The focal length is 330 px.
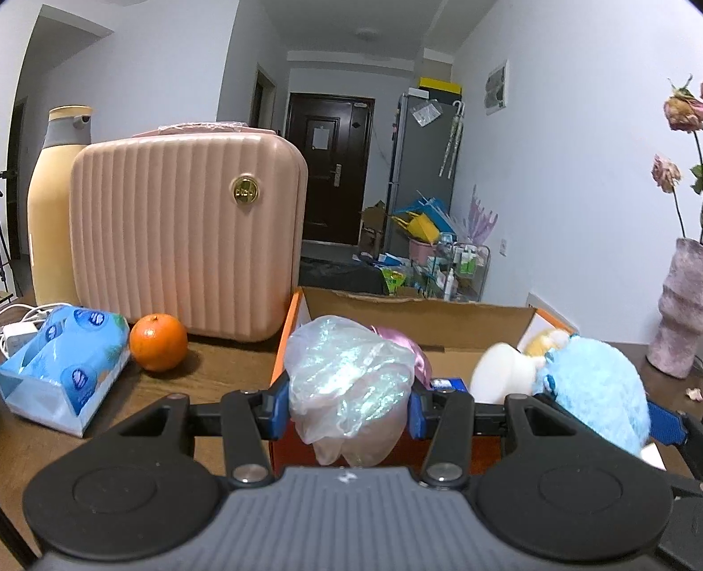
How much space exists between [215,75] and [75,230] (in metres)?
2.422

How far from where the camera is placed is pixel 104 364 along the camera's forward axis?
22.1 centimetres

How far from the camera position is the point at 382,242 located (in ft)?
10.206

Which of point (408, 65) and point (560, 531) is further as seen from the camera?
point (408, 65)

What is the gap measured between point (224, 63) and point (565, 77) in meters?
2.280

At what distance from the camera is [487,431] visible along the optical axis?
9.2 cm

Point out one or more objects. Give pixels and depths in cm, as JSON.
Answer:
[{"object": "orange-rimmed cardboard box", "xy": [422, 315], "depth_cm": 39.5}, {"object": "wooden worktop", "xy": [217, 366], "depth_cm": 31.6}, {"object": "crumpled bag", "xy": [348, 389], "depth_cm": 11.4}]

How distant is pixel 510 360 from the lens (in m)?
0.245

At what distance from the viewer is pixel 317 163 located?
430.8cm

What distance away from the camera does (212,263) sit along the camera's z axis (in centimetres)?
32.0

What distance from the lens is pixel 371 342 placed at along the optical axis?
0.131 m

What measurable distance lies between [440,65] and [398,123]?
1.094 meters

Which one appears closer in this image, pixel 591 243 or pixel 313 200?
pixel 591 243

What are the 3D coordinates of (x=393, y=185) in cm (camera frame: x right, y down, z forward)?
(35.7, -85.2, 274.5)

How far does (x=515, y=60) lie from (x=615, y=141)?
1081mm

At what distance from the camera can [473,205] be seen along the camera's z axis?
2.184 m

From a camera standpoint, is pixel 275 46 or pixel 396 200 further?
pixel 275 46

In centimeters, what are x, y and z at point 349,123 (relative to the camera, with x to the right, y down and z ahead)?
(-2.1, -219.0, 412.7)
